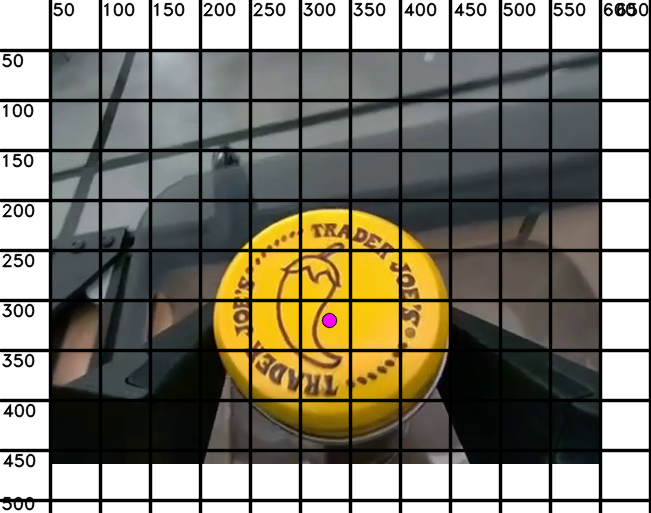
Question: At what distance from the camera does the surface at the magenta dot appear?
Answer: 7.3 cm, roughly.

